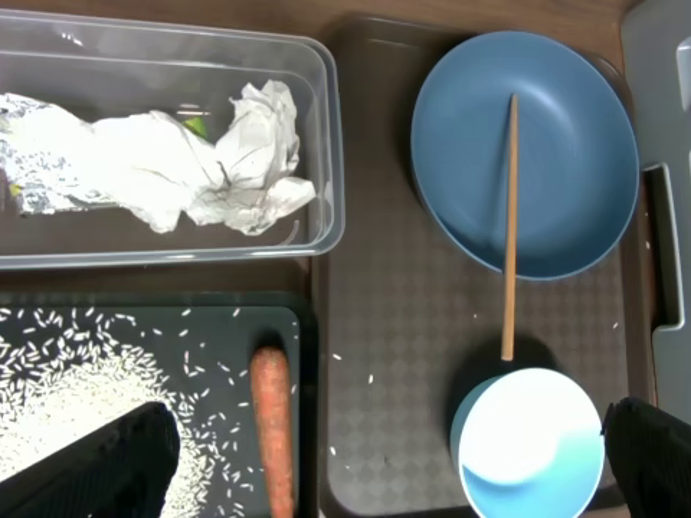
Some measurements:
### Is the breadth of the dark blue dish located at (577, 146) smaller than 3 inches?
No

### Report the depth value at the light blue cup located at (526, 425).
15.4 inches

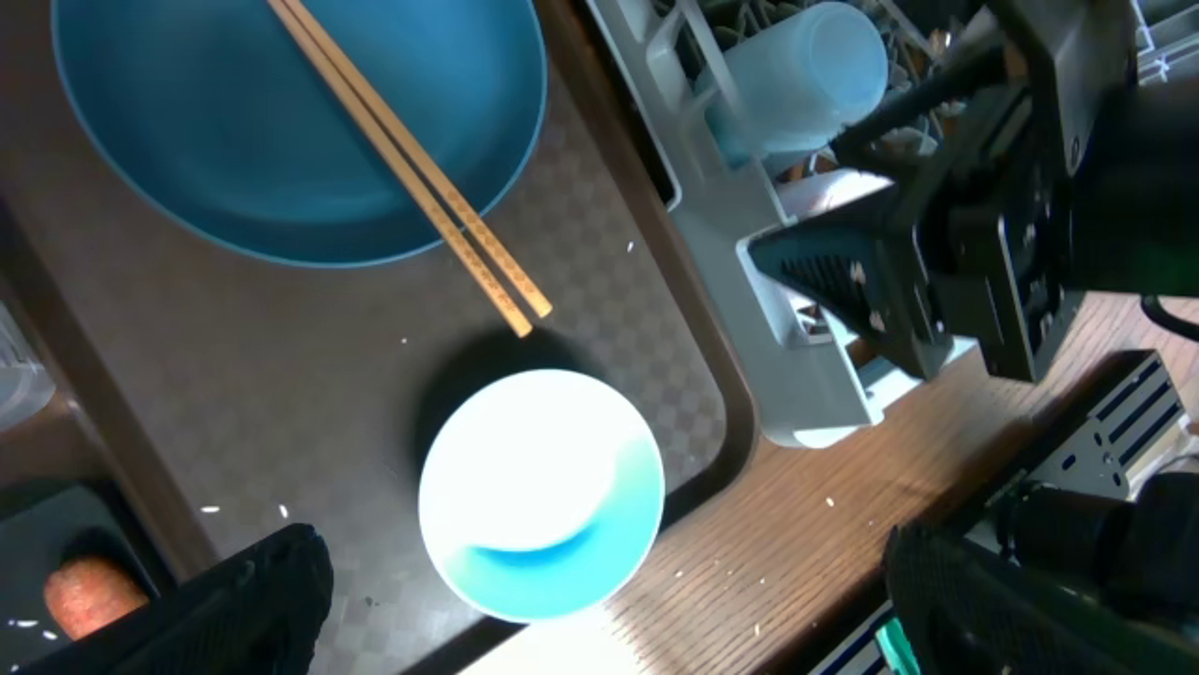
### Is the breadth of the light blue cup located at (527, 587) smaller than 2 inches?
No

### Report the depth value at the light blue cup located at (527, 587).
12.3 inches

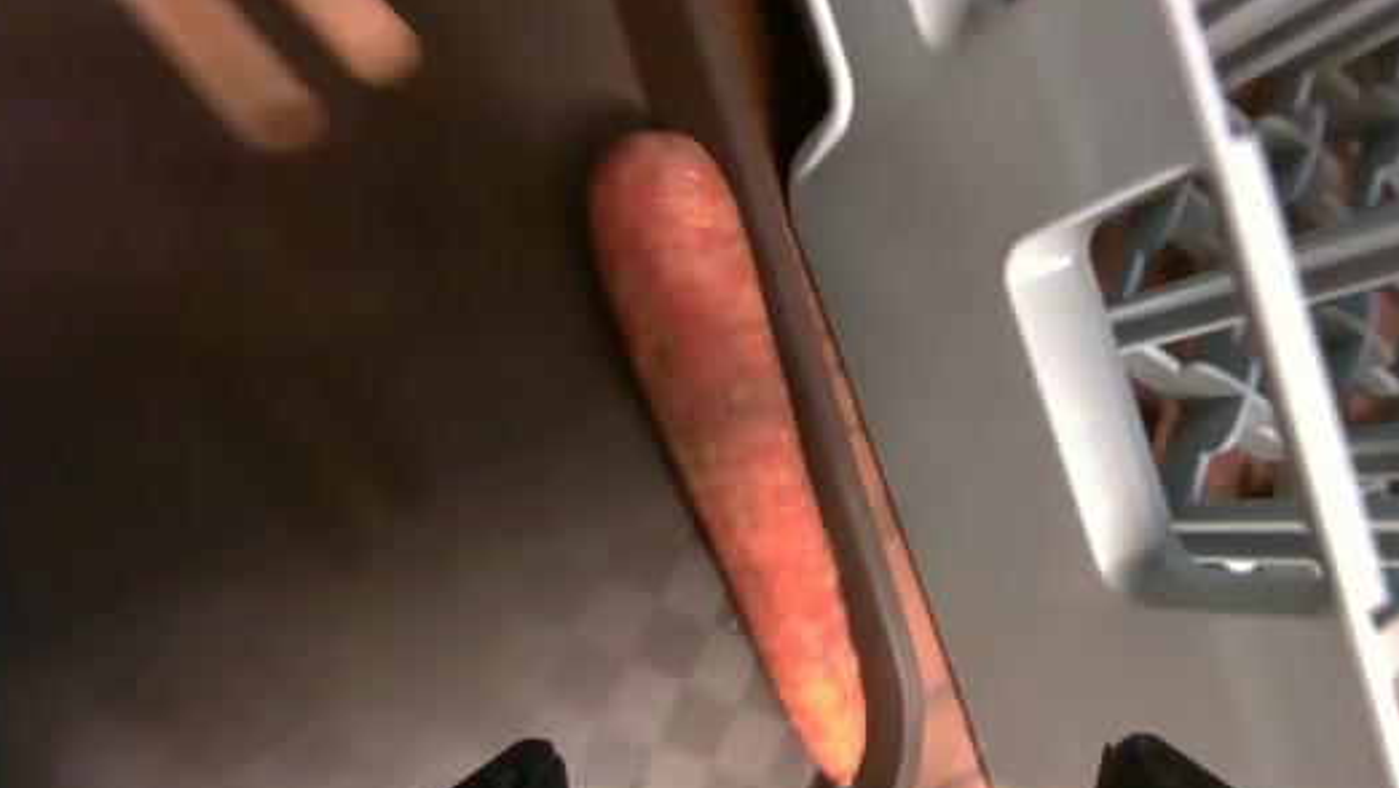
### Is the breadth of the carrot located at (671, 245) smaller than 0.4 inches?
No

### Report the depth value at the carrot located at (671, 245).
6.0 inches

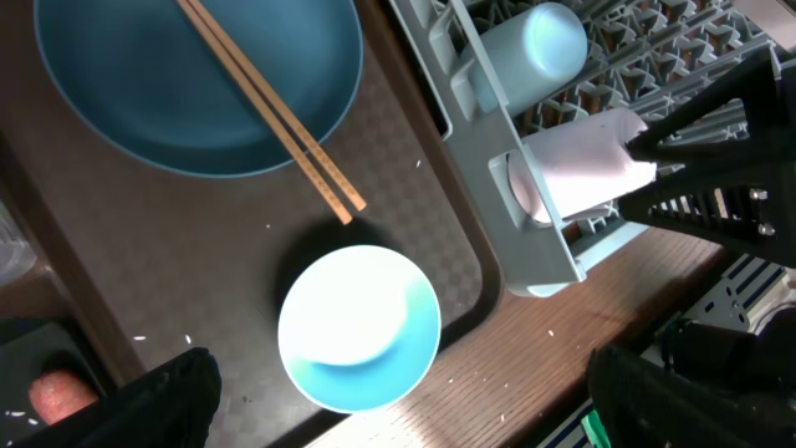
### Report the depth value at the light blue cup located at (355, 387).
12.4 inches

